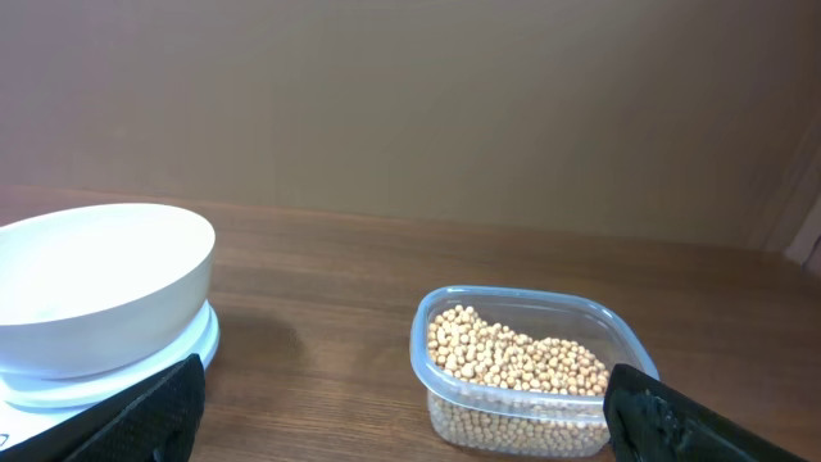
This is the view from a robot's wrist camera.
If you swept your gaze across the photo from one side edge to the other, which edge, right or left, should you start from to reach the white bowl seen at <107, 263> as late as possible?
Right.
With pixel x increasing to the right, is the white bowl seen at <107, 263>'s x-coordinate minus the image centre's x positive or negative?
Negative.
